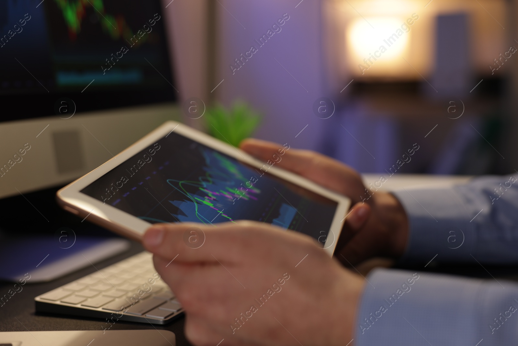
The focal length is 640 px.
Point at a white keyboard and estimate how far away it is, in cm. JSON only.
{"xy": [116, 294], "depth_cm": 55.4}
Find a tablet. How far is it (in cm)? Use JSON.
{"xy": [200, 187], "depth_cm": 57.6}
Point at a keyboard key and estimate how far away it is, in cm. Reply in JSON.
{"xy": [144, 306], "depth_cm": 53.4}
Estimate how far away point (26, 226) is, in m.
0.779
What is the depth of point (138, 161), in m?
0.572
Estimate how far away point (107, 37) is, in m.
0.777
